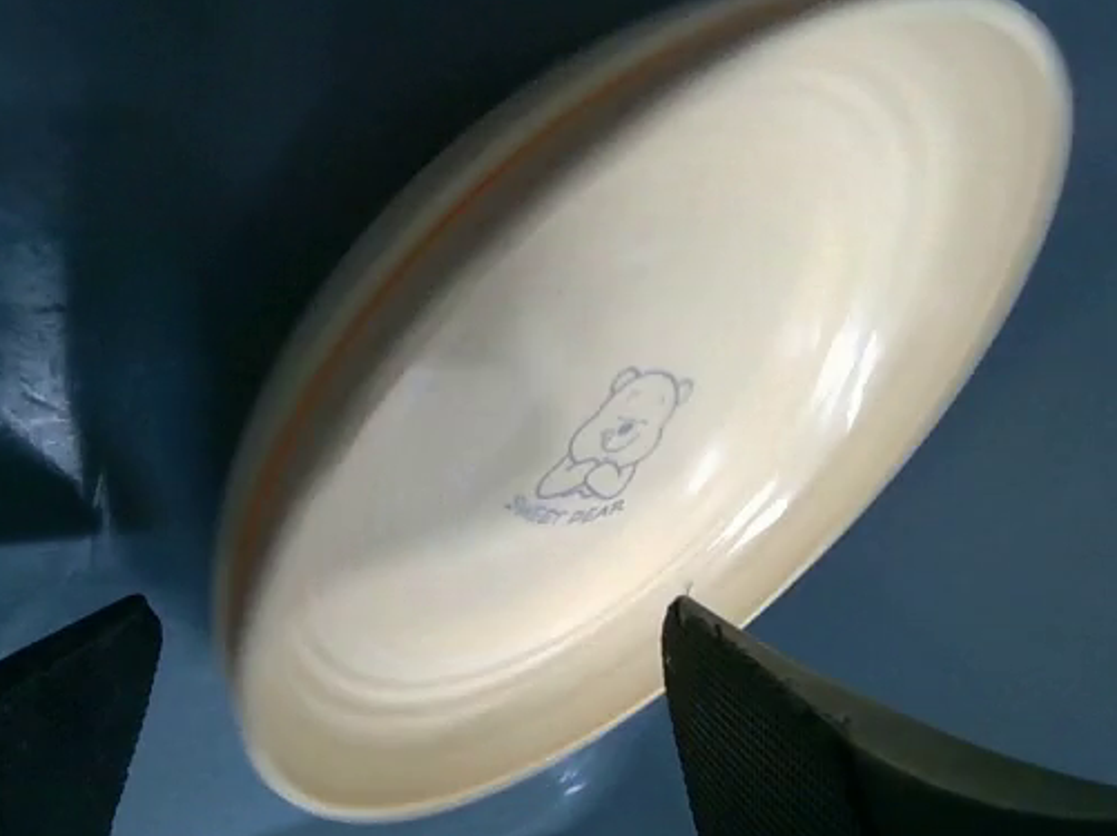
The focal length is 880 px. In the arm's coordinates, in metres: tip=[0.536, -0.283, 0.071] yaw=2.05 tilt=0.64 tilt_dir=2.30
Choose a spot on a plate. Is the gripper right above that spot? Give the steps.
Plate: at (645, 342)
Where the gripper would land: (339, 534)
Offset right in the image ≈ 0.069 m
Offset up in the image ≈ 0.020 m
Image right, in the arm's axes = (cos(yaw), sin(yaw)) = (cos(2.05), sin(2.05)) = (-0.461, 0.887)
Image up, in the arm's axes = (-sin(yaw), cos(yaw)) = (-0.887, -0.461)
Move = offset right · image right + offset up · image up = 0.069 · (-0.461, 0.887) + 0.020 · (-0.887, -0.461) = (-0.050, 0.052) m
New position = tip + move = (0.536, -0.283) + (-0.050, 0.052) = (0.486, -0.231) m
Length of the move = √((-0.050)² + 0.052²) = 0.072 m
Lined up (within 0.02 m)? 0.072 ≥ 0.02, so no
